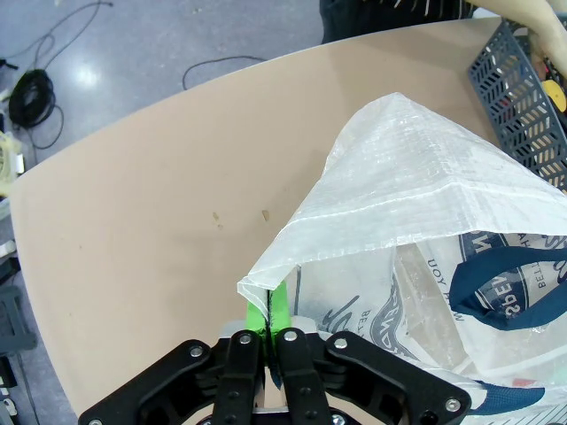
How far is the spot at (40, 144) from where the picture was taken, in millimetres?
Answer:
About 1353 mm.
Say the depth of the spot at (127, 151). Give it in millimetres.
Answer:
About 370 mm.
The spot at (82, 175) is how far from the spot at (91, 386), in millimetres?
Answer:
About 289 mm.
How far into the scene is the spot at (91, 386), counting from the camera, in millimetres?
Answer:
About 342 mm.
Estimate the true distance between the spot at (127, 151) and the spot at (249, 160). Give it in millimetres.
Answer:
About 164 mm.
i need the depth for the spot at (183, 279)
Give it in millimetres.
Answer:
About 359 mm.
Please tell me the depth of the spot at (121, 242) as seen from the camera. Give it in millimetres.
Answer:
About 361 mm.
